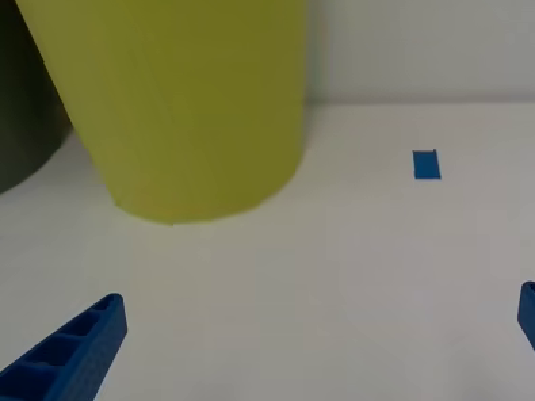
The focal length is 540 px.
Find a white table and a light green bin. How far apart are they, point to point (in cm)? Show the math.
White table: at (352, 366), depth ≈ 25.9 cm
Light green bin: at (176, 20), depth ≈ 27.3 cm
Difference in the image plane ≈ 19.4 cm
Depth difference = 27.3 - 25.9 = 1.4 cm
Straight-line distance = sqrt(difference in the image plane^2 + depth difference^2) = sqrt(19.4^2 + 1.4^2) = 19.5 cm
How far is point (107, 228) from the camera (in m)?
0.36
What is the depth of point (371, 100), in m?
0.49
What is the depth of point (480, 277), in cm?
30.6
